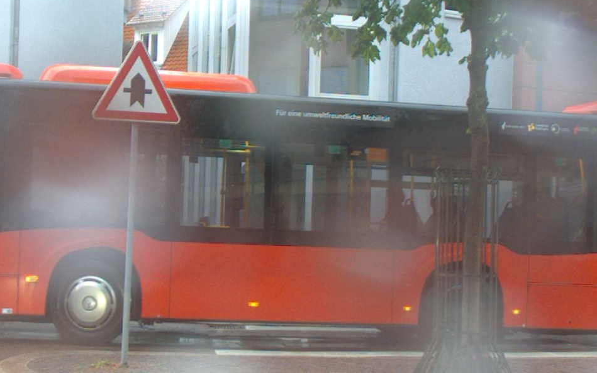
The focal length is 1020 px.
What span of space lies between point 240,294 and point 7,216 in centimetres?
278

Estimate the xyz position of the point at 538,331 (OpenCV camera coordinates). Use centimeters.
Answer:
(90, 52, 391)

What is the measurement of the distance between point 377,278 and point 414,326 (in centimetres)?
72

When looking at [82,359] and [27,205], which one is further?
[27,205]

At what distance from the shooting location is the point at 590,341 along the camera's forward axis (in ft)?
12.8

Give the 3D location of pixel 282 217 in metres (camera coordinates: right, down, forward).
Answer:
(-0.20, 0.34, 11.86)

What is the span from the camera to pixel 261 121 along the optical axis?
964 centimetres

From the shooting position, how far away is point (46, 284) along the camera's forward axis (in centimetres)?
1109

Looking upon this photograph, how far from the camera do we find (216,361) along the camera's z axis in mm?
9936

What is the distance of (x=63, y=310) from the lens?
11.1 m

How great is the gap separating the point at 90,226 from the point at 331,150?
331cm

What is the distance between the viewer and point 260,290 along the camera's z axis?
11753mm

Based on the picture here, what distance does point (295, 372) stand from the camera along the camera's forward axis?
9.46 m

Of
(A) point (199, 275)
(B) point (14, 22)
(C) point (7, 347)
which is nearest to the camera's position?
(C) point (7, 347)

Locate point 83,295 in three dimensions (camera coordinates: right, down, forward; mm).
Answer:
(-2420, 1172, 11256)

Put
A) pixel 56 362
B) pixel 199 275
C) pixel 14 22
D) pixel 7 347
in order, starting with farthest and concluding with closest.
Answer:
1. pixel 14 22
2. pixel 199 275
3. pixel 7 347
4. pixel 56 362

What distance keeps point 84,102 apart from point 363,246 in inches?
160

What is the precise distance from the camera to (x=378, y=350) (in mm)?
11774

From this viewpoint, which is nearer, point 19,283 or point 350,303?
point 19,283

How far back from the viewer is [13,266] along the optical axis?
433 inches

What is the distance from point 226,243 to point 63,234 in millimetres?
1867

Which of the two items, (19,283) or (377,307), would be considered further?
(377,307)

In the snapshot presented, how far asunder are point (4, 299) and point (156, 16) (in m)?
21.6
